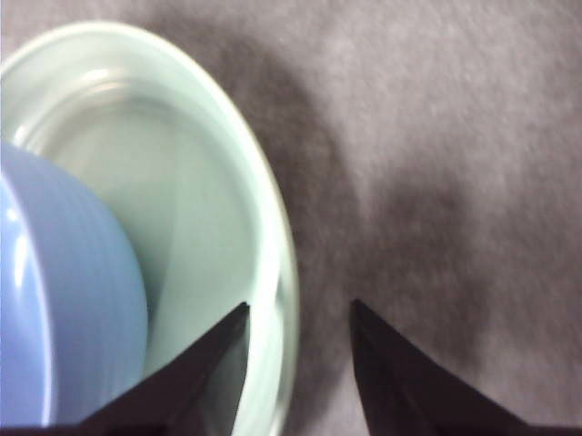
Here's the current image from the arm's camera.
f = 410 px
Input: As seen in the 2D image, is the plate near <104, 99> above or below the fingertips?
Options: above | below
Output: above
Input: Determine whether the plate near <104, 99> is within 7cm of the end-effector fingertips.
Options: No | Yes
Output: No
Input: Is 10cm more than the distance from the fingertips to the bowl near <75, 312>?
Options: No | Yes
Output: Yes
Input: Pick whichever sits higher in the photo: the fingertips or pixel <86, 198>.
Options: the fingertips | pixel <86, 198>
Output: pixel <86, 198>
